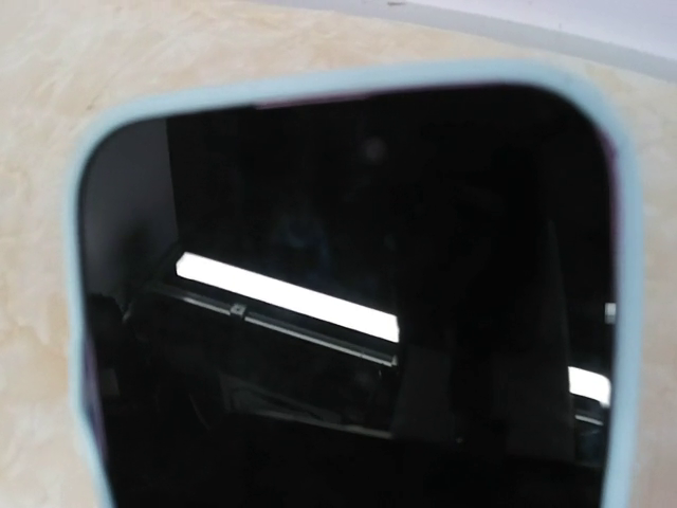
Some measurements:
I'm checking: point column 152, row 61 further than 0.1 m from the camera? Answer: yes
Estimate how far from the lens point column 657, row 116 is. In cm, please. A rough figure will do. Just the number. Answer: 23
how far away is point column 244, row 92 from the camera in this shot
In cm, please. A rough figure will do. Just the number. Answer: 25
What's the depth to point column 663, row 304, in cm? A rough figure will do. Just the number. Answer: 18
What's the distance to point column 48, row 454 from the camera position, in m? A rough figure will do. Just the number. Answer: 0.18
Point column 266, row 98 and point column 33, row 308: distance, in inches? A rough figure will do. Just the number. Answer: 5
